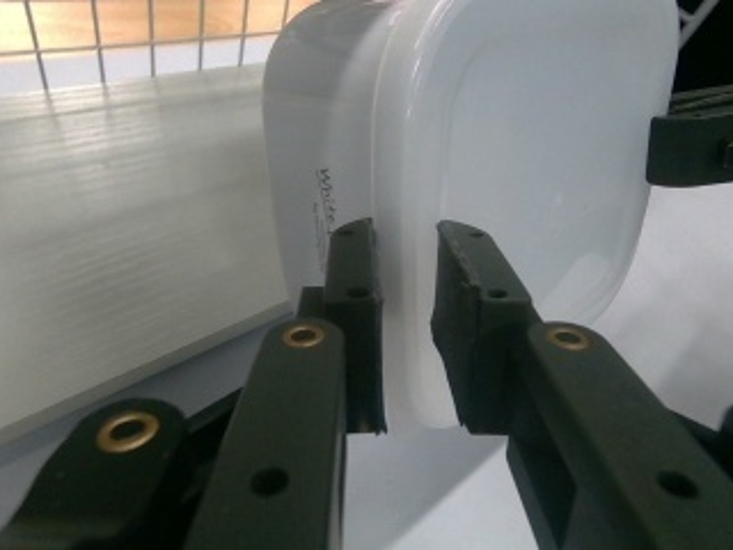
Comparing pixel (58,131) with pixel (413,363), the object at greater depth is pixel (58,131).
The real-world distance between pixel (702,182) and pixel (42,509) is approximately 19.2 centimeters.
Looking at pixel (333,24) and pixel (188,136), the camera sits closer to pixel (333,24).
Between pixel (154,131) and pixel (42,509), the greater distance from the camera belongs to pixel (154,131).
